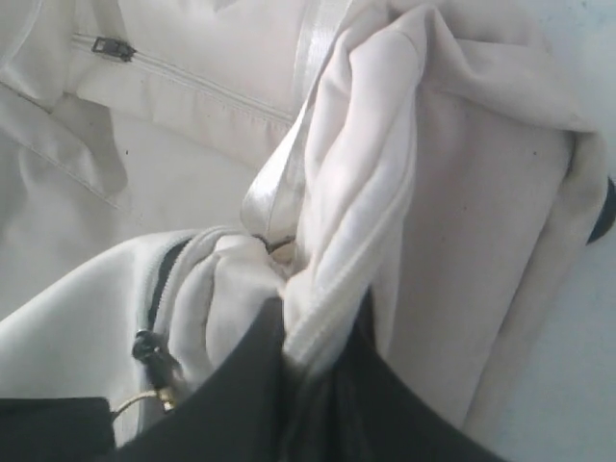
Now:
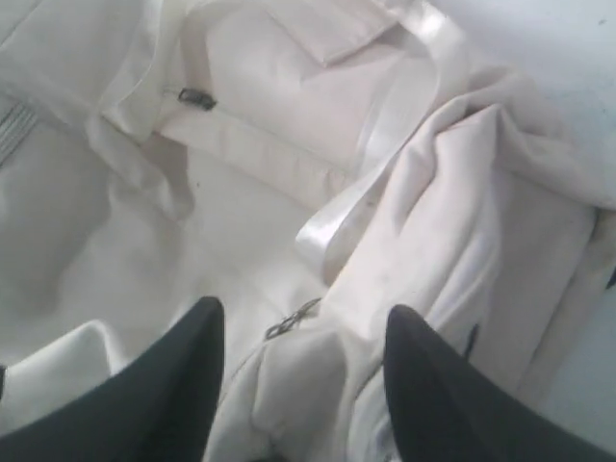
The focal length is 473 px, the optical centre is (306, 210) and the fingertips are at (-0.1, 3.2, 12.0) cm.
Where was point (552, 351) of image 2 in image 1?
[525, 322]
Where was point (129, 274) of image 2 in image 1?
[54, 264]
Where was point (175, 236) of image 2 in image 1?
[106, 214]
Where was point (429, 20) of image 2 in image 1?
out of view
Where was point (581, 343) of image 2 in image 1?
[559, 309]
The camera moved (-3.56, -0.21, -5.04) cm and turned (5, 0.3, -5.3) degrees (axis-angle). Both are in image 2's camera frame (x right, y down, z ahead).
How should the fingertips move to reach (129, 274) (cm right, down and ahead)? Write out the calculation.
Match in image 1: (54, 264)
Lens distortion: small
With the camera's turn undone = (54, 264) rotated by (-5, -0.3, 5.3) degrees = (42, 282)
Parallax in x = 42 − 129 = -87 px
Pixels from centre = 42 − 306 = -264 px
Depth = (focal length × move right − pixels from centre × move ahead) / parallax = (473 × (-3.56) − (-264) × (-5.04)) / (-87) = (-1683.88 − 1330.56) / (-87) = -3014.44 / (-87) = 34.6 cm
Right of the camera = (x − centre x) × depth / focal length = (129 − 306) × 34.6 / 473 = -12.9 cm
Down from the camera = (y − centre y) × depth / focal length = (274 − 210) × 34.6 / 473 = 4.7 cm
From the fingertips = (right, down, depth) − fingertips = (-12.9, 4.7, 34.6) − (-0.1, 3.2, 12.0) = (-12.8, 1.5, 22.6) cm
Between the fingers? no
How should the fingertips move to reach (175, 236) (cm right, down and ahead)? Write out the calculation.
Match in image 1: (106, 214)
Lens distortion: small
With the camera's turn undone = (106, 214) rotated by (-5, -0.3, 5.3) degrees = (101, 237)
Parallax in x = 101 − 175 = -74 px
Pixels from centre = 101 − 306 = -205 px
Depth = (focal length × move right − pixels from centre × move ahead) / parallax = (473 × (-3.56) − (-205) × (-5.04)) / (-74) = (-1683.88 − 1033.2) / (-74) = -2717.08 / (-74) = 36.7 cm
Right of the camera = (x − centre x) × depth / focal length = (175 − 306) × 36.7 / 473 = -10.2 cm
Down from the camera = (y − centre y) × depth / focal length = (236 − 210) × 36.7 / 473 = 2.0 cm
From the fingertips = (right, down, depth) − fingertips = (-10.2, 2.0, 36.7) − (-0.1, 3.2, 12.0) = (-10.1, -1.2, 24.7) cm
Between the fingers? no
